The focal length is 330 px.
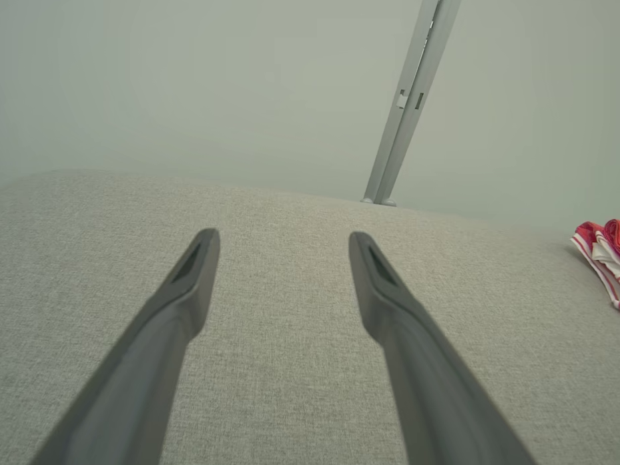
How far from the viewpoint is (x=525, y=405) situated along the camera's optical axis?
0.775ft

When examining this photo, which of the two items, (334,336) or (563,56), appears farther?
(563,56)

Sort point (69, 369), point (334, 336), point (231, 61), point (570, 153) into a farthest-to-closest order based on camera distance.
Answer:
1. point (570, 153)
2. point (231, 61)
3. point (334, 336)
4. point (69, 369)

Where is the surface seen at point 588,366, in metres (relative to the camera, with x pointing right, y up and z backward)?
(0.223, -0.108, -0.279)

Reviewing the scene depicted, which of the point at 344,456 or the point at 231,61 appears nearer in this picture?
the point at 344,456

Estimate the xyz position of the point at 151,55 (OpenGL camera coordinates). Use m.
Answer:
(-0.243, 0.274, -0.472)

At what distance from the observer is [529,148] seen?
63.7 cm

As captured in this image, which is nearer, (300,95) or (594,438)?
(594,438)

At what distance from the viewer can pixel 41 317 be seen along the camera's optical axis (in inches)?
8.00

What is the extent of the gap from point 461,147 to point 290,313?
0.516 meters

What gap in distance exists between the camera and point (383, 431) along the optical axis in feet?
0.660

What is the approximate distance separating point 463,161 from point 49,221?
0.652 metres

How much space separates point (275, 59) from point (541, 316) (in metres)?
0.472

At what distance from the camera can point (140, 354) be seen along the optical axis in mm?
65

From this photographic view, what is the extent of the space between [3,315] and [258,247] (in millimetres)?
201

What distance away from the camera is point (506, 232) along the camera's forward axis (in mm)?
459

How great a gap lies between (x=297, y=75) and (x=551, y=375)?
486 mm

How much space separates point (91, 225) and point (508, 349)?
38.1cm

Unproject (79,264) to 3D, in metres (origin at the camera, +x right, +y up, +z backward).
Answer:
(-0.190, -0.027, -0.249)

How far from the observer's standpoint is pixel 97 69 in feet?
1.537

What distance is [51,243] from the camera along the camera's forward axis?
0.262m

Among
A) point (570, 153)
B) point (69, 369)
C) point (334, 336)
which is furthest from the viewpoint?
point (570, 153)

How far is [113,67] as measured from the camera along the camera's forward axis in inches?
18.56
